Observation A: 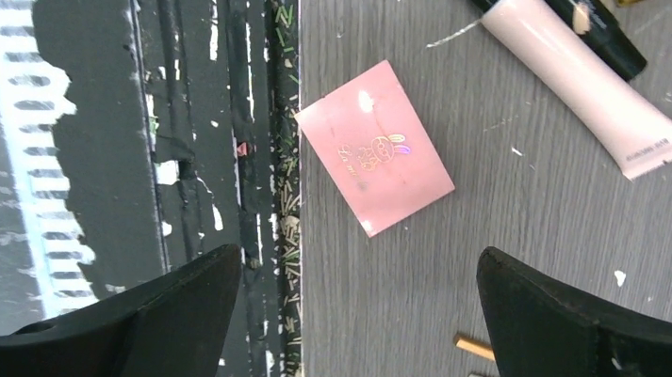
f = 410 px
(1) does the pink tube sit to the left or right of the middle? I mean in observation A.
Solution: Right.
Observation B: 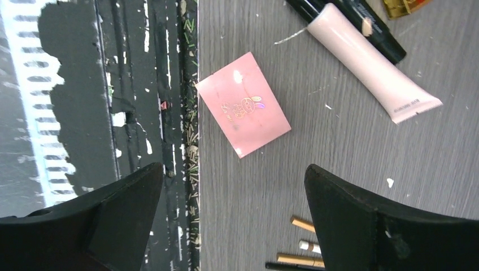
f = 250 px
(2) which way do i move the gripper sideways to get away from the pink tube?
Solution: Left.
